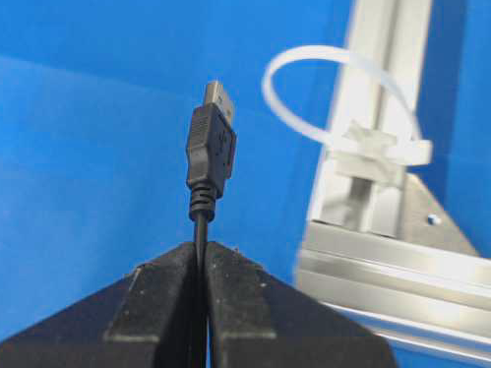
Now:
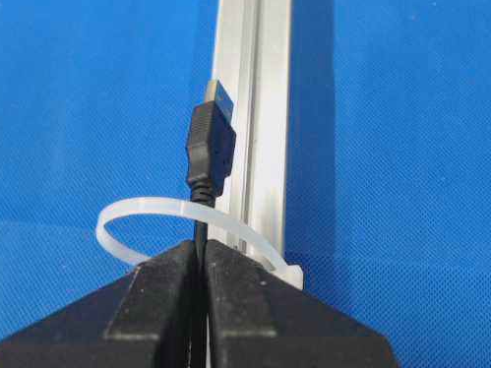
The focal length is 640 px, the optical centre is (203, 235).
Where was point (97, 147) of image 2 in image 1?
[242, 39]
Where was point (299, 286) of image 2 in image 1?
[425, 158]
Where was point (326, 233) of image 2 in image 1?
[443, 137]
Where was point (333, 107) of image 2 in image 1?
[462, 29]
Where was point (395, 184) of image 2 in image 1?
out of view
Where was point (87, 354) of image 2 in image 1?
on the gripper
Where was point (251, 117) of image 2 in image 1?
[391, 21]
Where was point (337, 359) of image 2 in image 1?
on the gripper
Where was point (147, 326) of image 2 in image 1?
on the gripper
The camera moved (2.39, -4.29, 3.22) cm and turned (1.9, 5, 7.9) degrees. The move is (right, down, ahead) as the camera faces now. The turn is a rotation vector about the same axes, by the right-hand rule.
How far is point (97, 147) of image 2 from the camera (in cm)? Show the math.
Match in image 1: (242, 39)
Lens distortion: small
With the camera's turn undone = (242, 39) rotated by (-1.9, -5, -7.9) degrees = (161, 62)
Shift in y = 62 - 147 = -85 px
Pixels from centre = 62 - 235 = -173 px
Depth = (focal length * move down - pixels from centre * move ahead) / shift = (640 * (-4.29) - (-173) * 3.22) / (-85) = (-2745.6 - (-557.06)) / (-85) = -2188.54 / (-85) = 25.7 cm
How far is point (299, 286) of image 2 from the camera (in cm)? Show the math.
Match in image 1: (425, 158)
Lens distortion: small
With the camera's turn undone = (425, 158) rotated by (-1.9, -5, -7.9) degrees = (353, 156)
Shift in y = 156 - 286 = -130 px
Pixels from centre = 156 - 235 = -79 px
Depth = (focal length * move down - pixels from centre * move ahead) / shift = (640 * (-4.29) - (-79) * 3.22) / (-130) = (-2745.6 - (-254.38)) / (-130) = -2491.22 / (-130) = 19.2 cm
